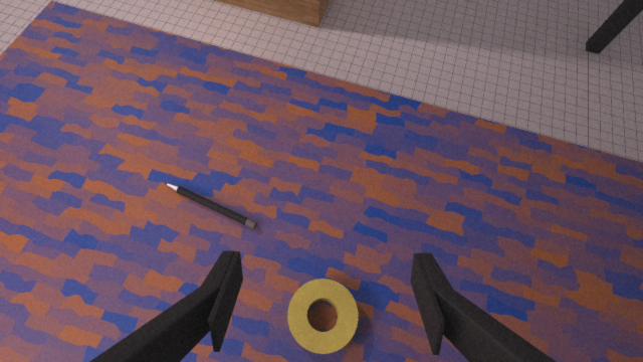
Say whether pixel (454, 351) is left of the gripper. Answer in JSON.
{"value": false}
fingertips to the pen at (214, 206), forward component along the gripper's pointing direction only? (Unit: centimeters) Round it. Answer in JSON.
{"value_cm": 26}
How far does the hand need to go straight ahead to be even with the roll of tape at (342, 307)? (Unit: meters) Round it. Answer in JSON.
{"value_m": 0.18}
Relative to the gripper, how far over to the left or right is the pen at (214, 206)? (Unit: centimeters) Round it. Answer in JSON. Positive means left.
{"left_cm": 13}
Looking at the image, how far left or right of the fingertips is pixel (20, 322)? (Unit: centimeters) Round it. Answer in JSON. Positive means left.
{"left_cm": 31}
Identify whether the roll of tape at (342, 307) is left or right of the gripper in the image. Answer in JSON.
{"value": "right"}
